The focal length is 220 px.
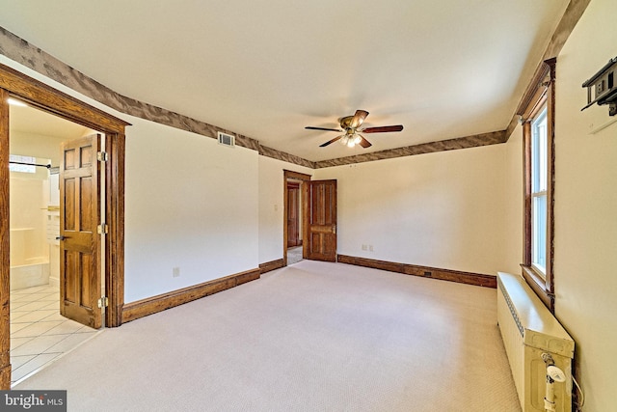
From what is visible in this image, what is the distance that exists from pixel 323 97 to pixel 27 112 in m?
3.81

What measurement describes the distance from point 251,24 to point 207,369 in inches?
104

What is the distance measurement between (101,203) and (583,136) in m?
4.02

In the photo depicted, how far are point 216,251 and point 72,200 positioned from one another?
181 cm

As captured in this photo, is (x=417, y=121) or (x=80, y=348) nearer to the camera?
(x=80, y=348)

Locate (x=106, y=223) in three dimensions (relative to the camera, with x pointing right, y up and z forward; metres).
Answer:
(-2.25, -0.19, 2.51)

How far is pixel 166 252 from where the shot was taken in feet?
9.83

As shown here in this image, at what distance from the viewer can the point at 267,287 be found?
3.81 meters

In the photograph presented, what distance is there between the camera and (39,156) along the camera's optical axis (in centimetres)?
387

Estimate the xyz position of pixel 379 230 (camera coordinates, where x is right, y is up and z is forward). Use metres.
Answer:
(1.58, -0.54, 4.99)

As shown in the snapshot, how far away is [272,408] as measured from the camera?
1479 mm

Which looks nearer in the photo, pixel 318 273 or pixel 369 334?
pixel 369 334

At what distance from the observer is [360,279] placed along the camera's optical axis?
4238 mm

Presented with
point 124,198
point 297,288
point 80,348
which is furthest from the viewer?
point 297,288

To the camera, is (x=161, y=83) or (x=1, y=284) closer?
(x=1, y=284)

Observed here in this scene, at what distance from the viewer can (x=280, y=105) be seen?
279 centimetres

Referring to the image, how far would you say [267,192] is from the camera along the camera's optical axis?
480cm

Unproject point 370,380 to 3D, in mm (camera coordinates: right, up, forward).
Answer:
(478, -1340, 1725)

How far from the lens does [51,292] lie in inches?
137

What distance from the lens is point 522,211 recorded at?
2.65 m

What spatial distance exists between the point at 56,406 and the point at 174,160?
2.53 m

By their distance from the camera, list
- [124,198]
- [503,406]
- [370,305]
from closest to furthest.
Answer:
[503,406]
[124,198]
[370,305]

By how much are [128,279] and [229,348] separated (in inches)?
61.4
